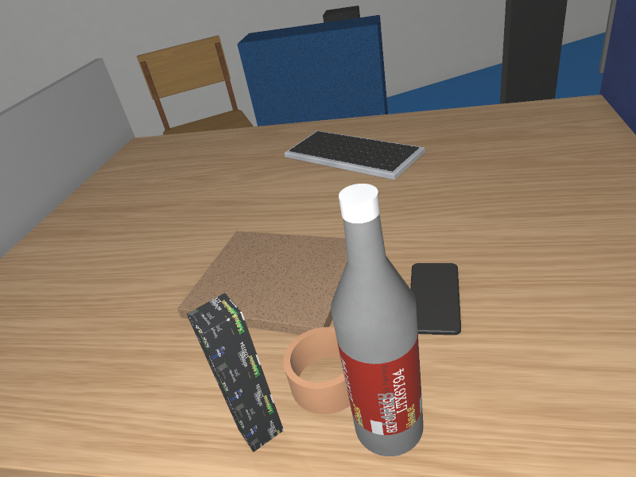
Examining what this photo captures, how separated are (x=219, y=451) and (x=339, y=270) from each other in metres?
0.307

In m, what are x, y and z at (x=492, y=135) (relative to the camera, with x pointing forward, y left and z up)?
(1.057, -0.388, 0.229)

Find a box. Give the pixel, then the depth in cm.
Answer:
(237,369), 46.4 cm

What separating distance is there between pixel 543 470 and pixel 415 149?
0.702 meters

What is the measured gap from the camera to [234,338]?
0.445 m

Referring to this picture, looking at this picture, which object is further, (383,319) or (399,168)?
(399,168)

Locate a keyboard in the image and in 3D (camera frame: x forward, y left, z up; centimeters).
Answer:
(356, 153), at (105.6, -8.6, 18.8)

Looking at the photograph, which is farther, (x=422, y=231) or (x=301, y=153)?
(x=301, y=153)

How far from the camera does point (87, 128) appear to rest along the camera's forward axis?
123.7cm

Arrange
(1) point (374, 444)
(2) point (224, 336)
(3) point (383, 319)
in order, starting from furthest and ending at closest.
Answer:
(1) point (374, 444)
(2) point (224, 336)
(3) point (383, 319)

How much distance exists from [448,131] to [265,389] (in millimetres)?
817

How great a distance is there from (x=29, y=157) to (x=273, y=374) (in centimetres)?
80.9

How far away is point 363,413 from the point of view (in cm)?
47.2

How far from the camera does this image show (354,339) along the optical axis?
407mm

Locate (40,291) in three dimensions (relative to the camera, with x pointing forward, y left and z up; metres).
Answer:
(0.854, 0.497, -0.095)

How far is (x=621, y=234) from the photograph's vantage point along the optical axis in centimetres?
72.5

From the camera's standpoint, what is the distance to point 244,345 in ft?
1.498

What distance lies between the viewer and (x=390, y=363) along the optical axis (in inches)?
16.44

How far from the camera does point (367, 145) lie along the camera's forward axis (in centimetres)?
108.2
